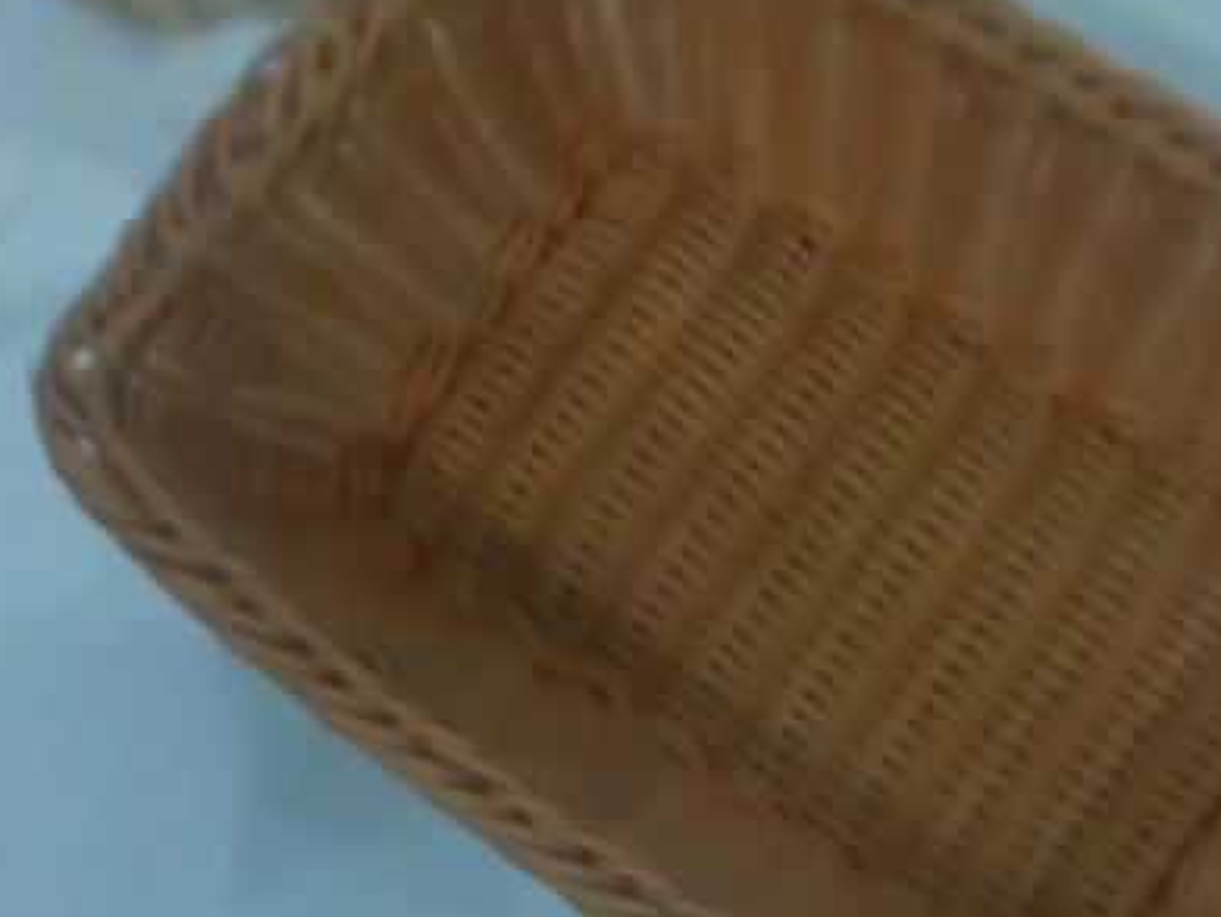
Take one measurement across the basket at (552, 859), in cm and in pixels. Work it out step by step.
True size ~ 20.9 cm
Edges: (577, 902), (1089, 49)
Apparent size = sqrt((1089 - 577)**2 + (902 - 49)**2) = 995 px
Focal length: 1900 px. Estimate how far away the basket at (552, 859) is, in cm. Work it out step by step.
Distance from the camera = focal length * true size / apparent size = 1900 * 20.9 / 995 = 39.9 cm
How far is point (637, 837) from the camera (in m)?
0.390
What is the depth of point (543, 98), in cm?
47.3
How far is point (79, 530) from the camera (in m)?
0.499
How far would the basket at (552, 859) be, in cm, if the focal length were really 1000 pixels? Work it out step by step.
Distance from the camera = focal length * true size / apparent size = 1000 * 20.9 / 995 = 21.0 cm
